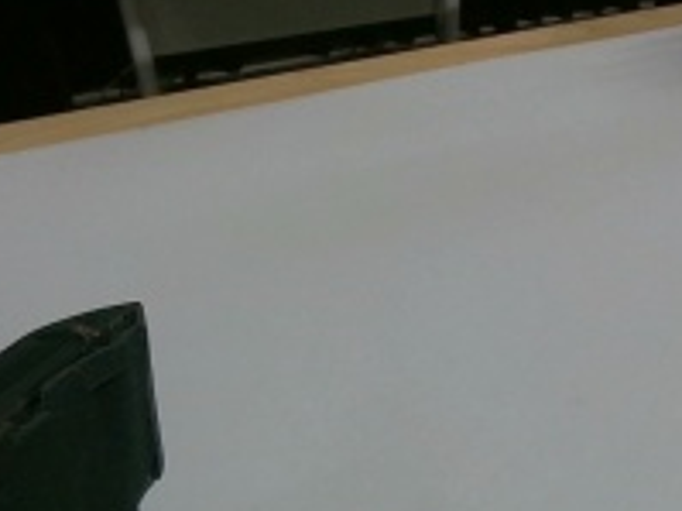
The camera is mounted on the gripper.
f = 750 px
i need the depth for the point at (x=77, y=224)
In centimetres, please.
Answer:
34.1 centimetres
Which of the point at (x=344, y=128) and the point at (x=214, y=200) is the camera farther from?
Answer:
the point at (x=344, y=128)
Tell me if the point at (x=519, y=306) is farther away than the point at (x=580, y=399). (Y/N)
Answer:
Y
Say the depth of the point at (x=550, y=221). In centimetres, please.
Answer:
31.8 centimetres
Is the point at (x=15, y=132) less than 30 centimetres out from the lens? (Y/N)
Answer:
N
